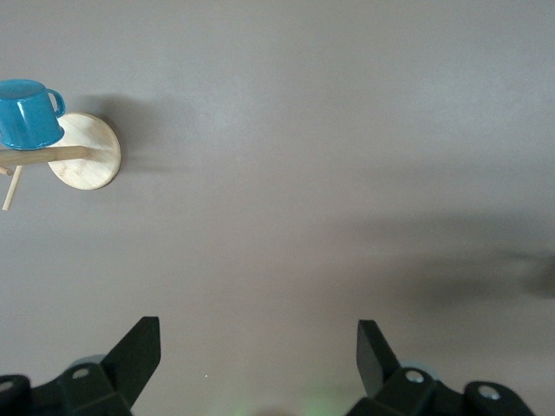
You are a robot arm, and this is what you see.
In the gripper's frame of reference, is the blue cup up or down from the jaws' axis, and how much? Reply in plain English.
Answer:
Nudge it 0.149 m up.
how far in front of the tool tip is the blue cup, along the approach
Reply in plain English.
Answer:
0.280 m in the pointing direction.
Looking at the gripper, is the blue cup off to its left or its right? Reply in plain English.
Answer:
left
